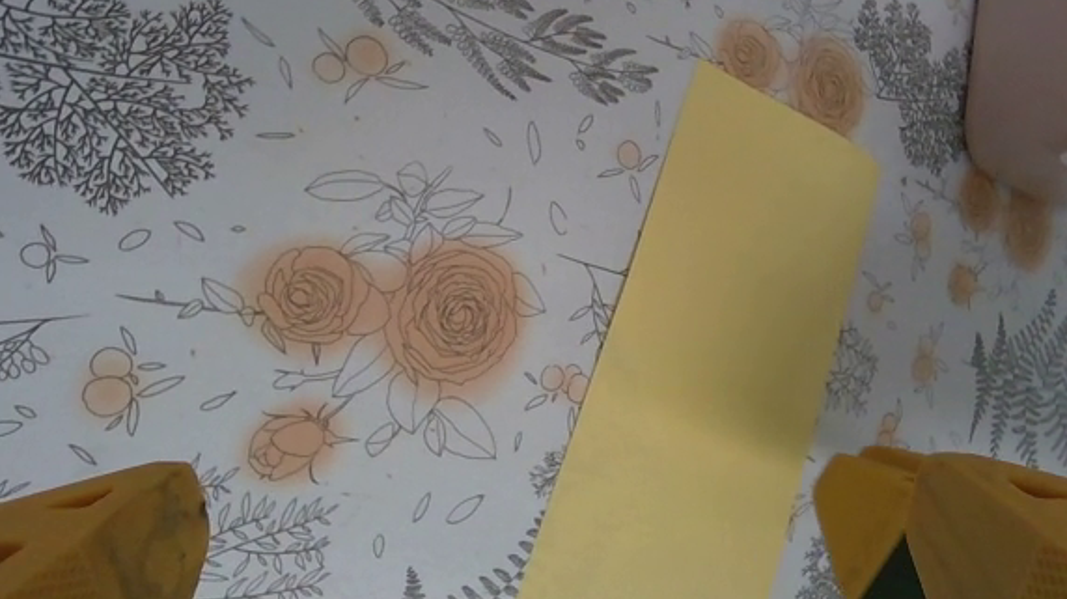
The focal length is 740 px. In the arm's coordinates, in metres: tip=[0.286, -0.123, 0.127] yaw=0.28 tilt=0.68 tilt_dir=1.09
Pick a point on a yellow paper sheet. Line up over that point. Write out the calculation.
Yellow paper sheet: pixel (663, 534)
Going straight down, the gripper lands at: (342, 367)
Gap right in the image ≈ 0.108 m
Gap up in the image ≈ -0.067 m
Image right, in the arm's axes = (cos(yaw), sin(yaw)) = (cos(0.28), sin(0.28)) = (0.961, 0.276)
Image up, in the arm's axes = (-sin(yaw), cos(yaw)) = (-0.276, 0.961)
Move = gap right × image right + gap up × image up = 0.108 × (0.961, 0.276) + (-0.067) × (-0.276, 0.961) = (0.122, -0.035) m
Target = tip + move = (0.286, -0.123) + (0.122, -0.035) = (0.408, -0.158) m
Length of the move = √(0.122² + (-0.035)²) = 0.127 m
Lined up before the move (within 0.02 m)? 0.127 ≥ 0.02, so no
